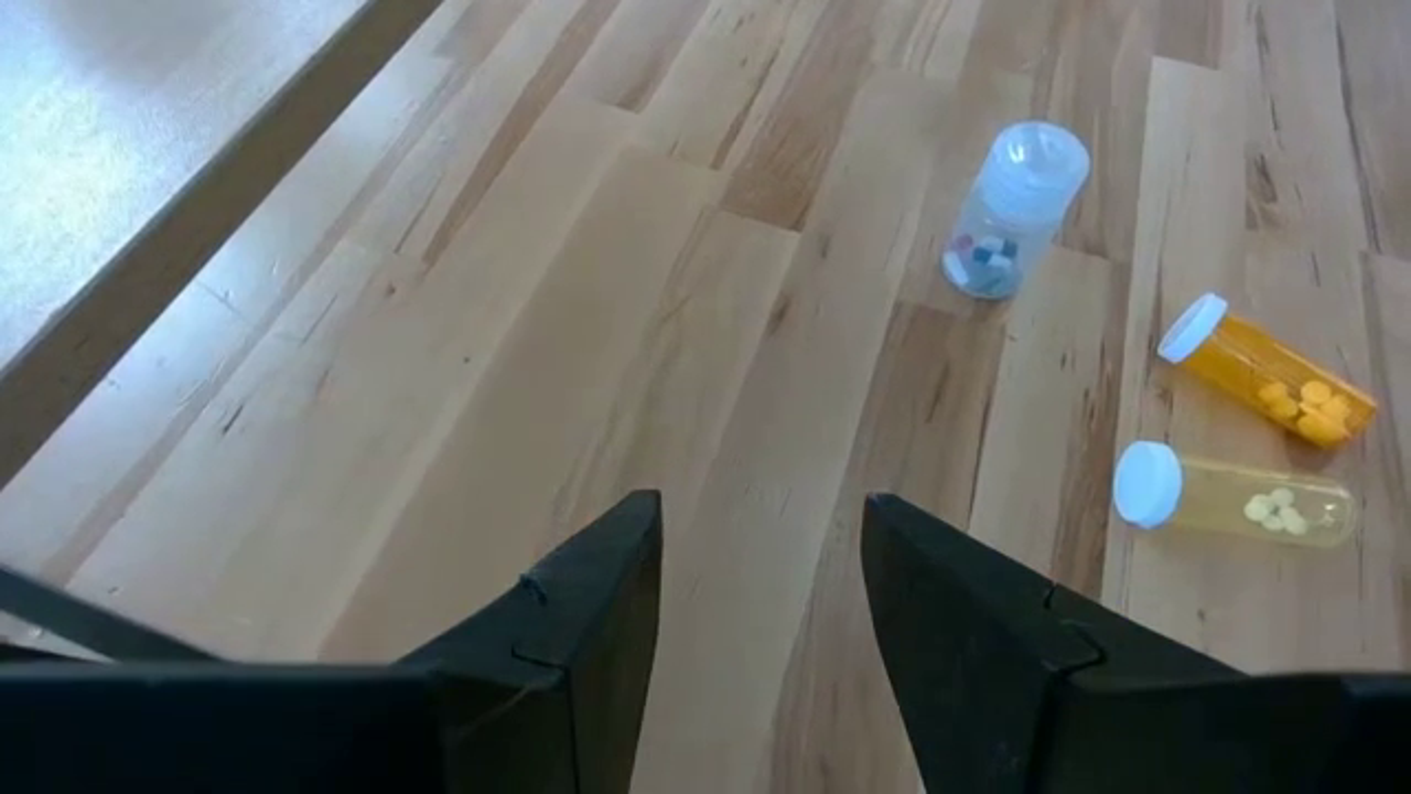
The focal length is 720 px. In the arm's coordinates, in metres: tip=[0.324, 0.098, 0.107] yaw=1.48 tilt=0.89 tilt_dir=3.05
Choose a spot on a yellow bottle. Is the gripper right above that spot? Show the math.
Yellow bottle: at (1218, 345)
Spot straight below the gripper: (746, 676)
Error right in the picture ≈ 0.168 m
Error up in the picture ≈ 0.106 m
Picture right, in the arm's axes = (cos(yaw), sin(yaw)) = (cos(1.48), sin(1.48)) = (0.091, 0.996)
Picture up, in the arm's axes = (-sin(yaw), cos(yaw)) = (-0.996, 0.091)
Move = error right * picture right + error up * picture up = 0.168 * (0.091, 0.996) + 0.106 * (-0.996, 0.091) = (-0.090, 0.177) m
Goal = tip + move = (0.324, 0.098) + (-0.090, 0.177) = (0.234, 0.275) m
Length of the move = sqrt((-0.090)^2 + 0.177^2) = 0.199 m
Lined up (within 0.02 m)? 0.199 >= 0.02, so no
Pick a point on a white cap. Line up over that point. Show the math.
White cap: at (1149, 466)
Spot straight below the gripper: (746, 676)
Error right in the picture ≈ 0.130 m
Error up in the picture ≈ 0.060 m
Picture right, in the arm's axes = (cos(yaw), sin(yaw)) = (cos(1.48), sin(1.48)) = (0.091, 0.996)
Picture up, in the arm's axes = (-sin(yaw), cos(yaw)) = (-0.996, 0.091)
Move = error right * picture right + error up * picture up = 0.130 * (0.091, 0.996) + 0.060 * (-0.996, 0.091) = (-0.048, 0.135) m
Goal = tip + move = (0.324, 0.098) + (-0.048, 0.135) = (0.276, 0.233) m
Length of the move = sqrt((-0.048)^2 + 0.135^2) = 0.143 m
Lined up to begin with (within 0.02 m)? 0.143 >= 0.02, so no
